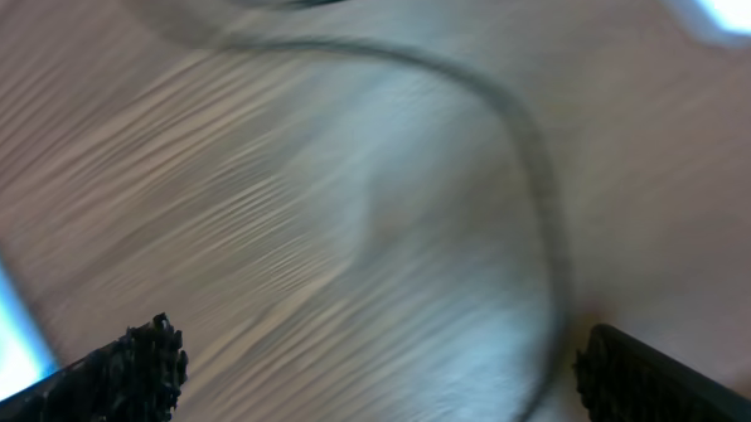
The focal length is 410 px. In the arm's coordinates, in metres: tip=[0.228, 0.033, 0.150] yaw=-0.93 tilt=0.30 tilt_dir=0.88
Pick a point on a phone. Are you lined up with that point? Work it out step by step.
Phone: at (23, 364)
Going straight down, the gripper lands at: (409, 215)
Error right in the image ≈ -0.281 m
Error up in the image ≈ -0.118 m
Image right, in the arm's axes = (cos(yaw), sin(yaw)) = (cos(-0.93), sin(-0.93)) = (0.598, -0.802)
Image up, in the arm's axes = (-sin(yaw), cos(yaw)) = (0.802, 0.598)
Move = error right × image right + error up × image up = -0.281 × (0.598, -0.802) + (-0.118) × (0.802, 0.598) = (-0.263, 0.155) m
New position = tip + move = (0.228, 0.033) + (-0.263, 0.155) = (-0.035, 0.188) m
Length of the move = √((-0.263)² + 0.155²) = 0.305 m
Lined up (within 0.02 m)? 0.305 ≥ 0.02, so no
